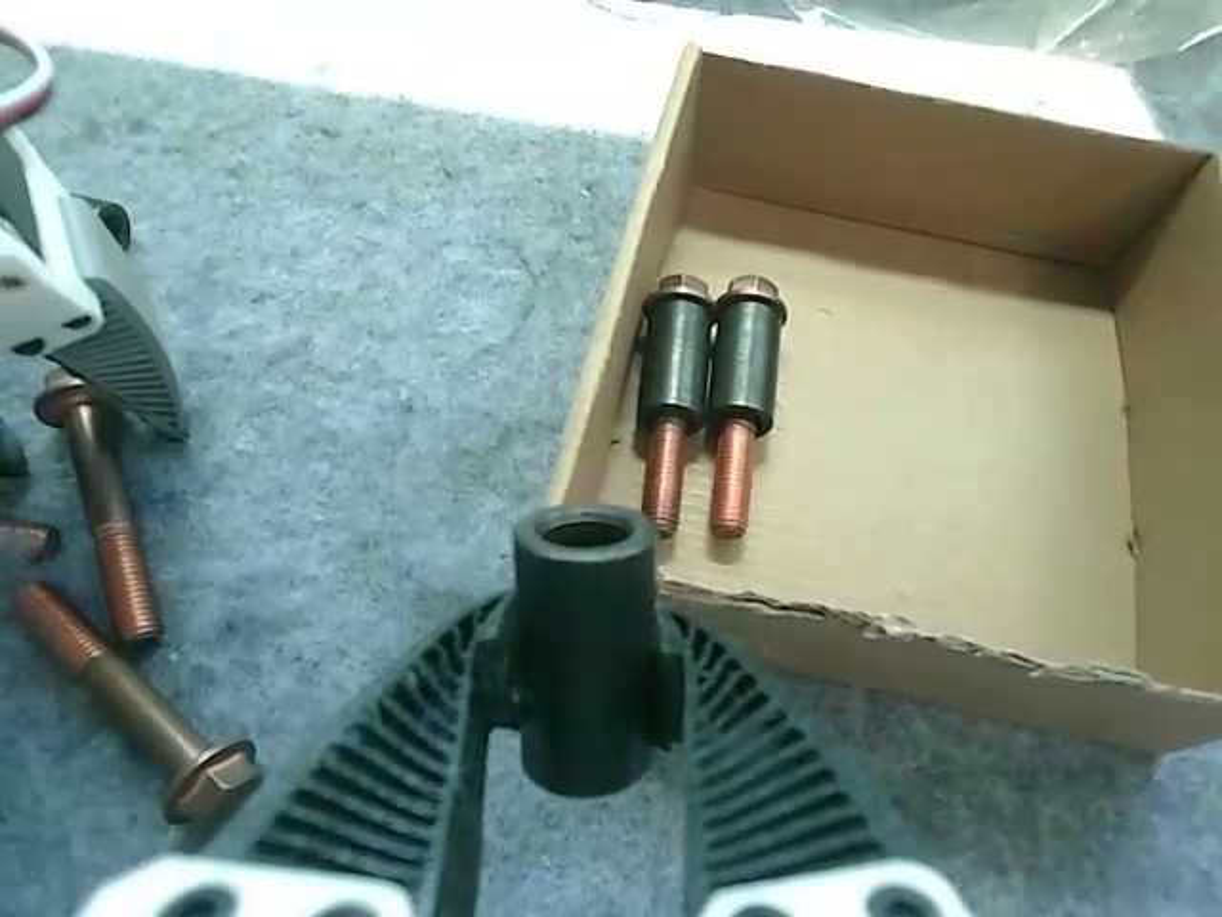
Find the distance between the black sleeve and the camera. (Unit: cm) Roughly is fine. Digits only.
10
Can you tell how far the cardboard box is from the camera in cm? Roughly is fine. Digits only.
18
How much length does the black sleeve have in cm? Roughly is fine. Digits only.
4
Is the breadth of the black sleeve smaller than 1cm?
nope
